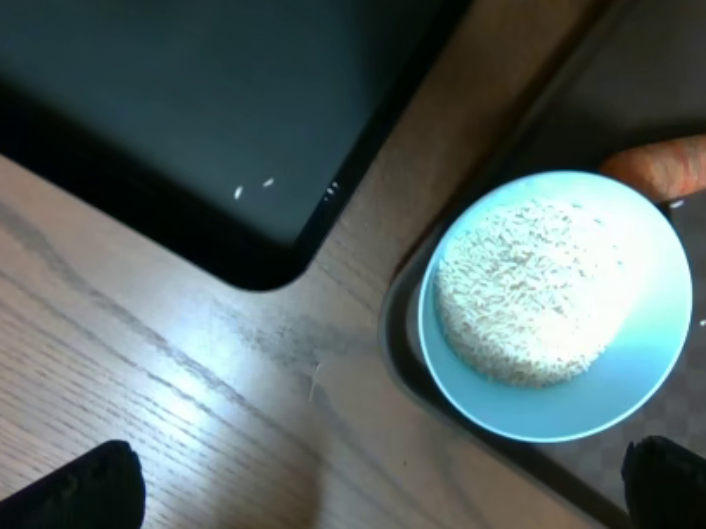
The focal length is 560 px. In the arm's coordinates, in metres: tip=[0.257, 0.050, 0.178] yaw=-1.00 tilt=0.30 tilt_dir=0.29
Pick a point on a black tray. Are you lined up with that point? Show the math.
Black tray: pixel (173, 80)
Where the gripper would land: (345, 273)
Error right in the image ≈ -0.079 m
Error up in the image ≈ 0.091 m
Image right, in the arm's axes = (cos(yaw), sin(yaw)) = (cos(-1.00), sin(-1.00)) = (0.540, -0.841)
Image up, in the arm's axes = (-sin(yaw), cos(yaw)) = (0.841, 0.540)
Move = error right × image right + error up × image up = -0.079 × (0.540, -0.841) + 0.091 × (0.841, 0.540) = (0.034, 0.116) m
New position = tip + move = (0.257, 0.050) + (0.034, 0.116) = (0.291, 0.166) m
Distance to move = √(0.034² + 0.116²) = 0.121 m
Lined up (within 0.02 m)? 0.121 ≥ 0.02, so no
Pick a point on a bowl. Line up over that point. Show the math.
Bowl: pixel (558, 414)
Where the gripper would land: (345, 273)
Error right in the image ≈ 0.099 m
Error up in the image ≈ -0.060 m
Image right, in the arm's axes = (cos(yaw), sin(yaw)) = (cos(-1.00), sin(-1.00)) = (0.540, -0.841)
Image up, in the arm's axes = (-sin(yaw), cos(yaw)) = (0.841, 0.540)
Move = error right × image right + error up × image up = 0.099 × (0.540, -0.841) + (-0.060) × (0.841, 0.540) = (0.003, -0.116) m
New position = tip + move = (0.257, 0.050) + (0.003, -0.116) = (0.260, -0.066) m
Distance to move = √(0.003² + (-0.116)²) = 0.116 m
Lined up already (within 0.02 m)? 0.116 ≥ 0.02, so no
